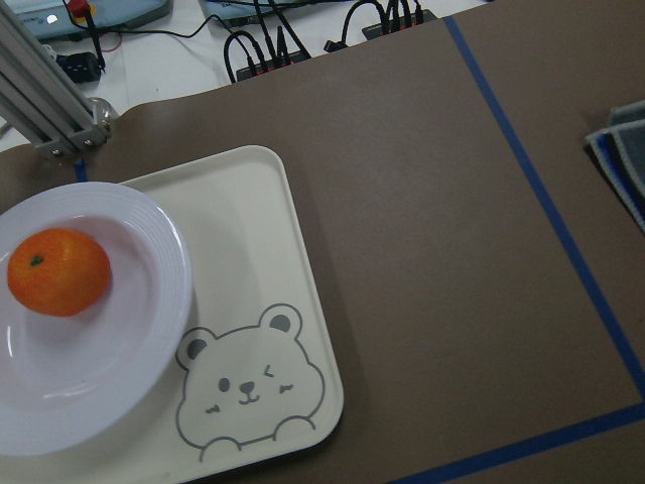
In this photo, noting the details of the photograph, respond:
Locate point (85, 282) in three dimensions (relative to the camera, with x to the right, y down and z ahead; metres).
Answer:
(-0.194, 0.034, 0.378)

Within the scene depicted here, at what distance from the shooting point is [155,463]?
1.132ft

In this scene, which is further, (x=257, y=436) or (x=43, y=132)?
(x=43, y=132)

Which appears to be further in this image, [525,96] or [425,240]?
[525,96]

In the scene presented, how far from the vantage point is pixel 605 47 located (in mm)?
444

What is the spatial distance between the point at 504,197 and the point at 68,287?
36.5 cm

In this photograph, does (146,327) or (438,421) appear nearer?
(438,421)

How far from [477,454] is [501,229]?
174 millimetres

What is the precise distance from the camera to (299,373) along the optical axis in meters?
0.358

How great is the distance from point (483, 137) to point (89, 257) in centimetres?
35.6

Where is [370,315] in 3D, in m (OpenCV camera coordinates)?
(0.037, 0.059, 0.371)

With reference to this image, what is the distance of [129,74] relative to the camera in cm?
67.2

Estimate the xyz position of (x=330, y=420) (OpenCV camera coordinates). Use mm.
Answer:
(5, 131, 339)

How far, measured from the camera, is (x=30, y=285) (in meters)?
0.361

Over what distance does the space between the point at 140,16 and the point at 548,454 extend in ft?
2.396

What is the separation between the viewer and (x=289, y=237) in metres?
0.405

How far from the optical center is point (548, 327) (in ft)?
1.152

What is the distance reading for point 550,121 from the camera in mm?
420

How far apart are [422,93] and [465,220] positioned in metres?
0.140

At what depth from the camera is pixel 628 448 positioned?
0.314 meters

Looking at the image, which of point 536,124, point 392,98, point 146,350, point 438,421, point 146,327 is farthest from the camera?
point 392,98

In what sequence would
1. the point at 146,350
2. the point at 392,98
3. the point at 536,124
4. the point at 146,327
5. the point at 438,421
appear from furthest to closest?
1. the point at 392,98
2. the point at 536,124
3. the point at 146,327
4. the point at 146,350
5. the point at 438,421

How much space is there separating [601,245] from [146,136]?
426 millimetres
